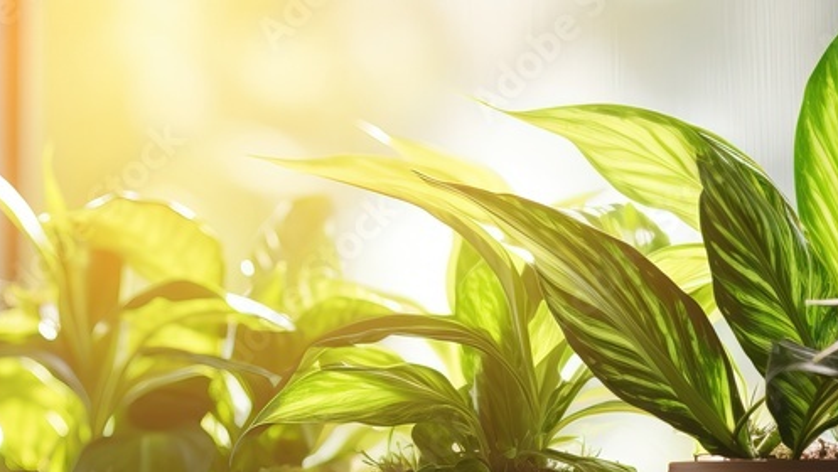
What's the length of the vector from the large variegated leaf at (628, 321) to the potted plant at (75, 442)?
0.38 metres.

What's the length of the vector from pixel (425, 91) to pixel (768, 135)?
0.23 metres.

What's the length of the vector from pixel (687, 383) to pixel (405, 7)?
0.47 metres.

Which one is less deep in the scene, the large variegated leaf at (628, 321) or the potted plant at (75, 442)?
The large variegated leaf.

what is the distance from camera to pixel (425, 91) minus the distance to pixel (687, 383)
0.38 metres.

Looking at this photo, what's the depth of pixel (768, 135)?
1.27 metres.

Depth to pixel (405, 7), please.
1.42 metres.

